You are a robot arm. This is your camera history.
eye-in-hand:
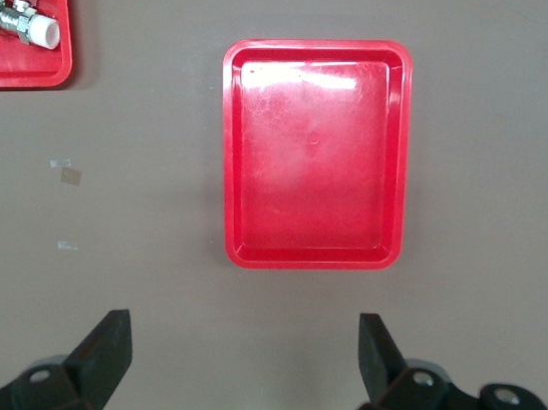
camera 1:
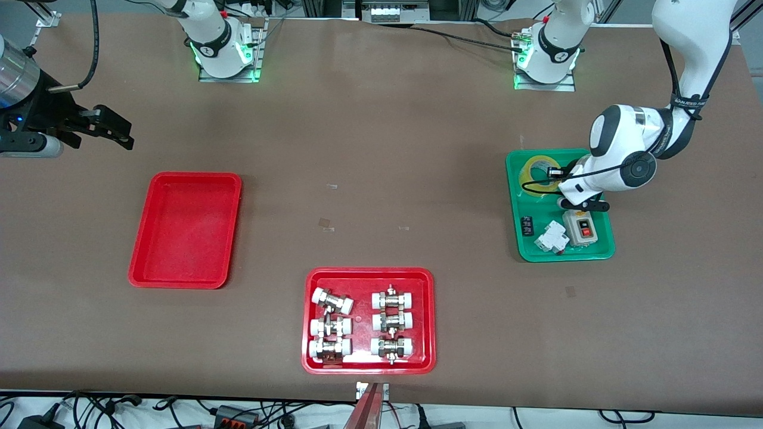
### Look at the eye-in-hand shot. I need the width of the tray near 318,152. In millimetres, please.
266 mm

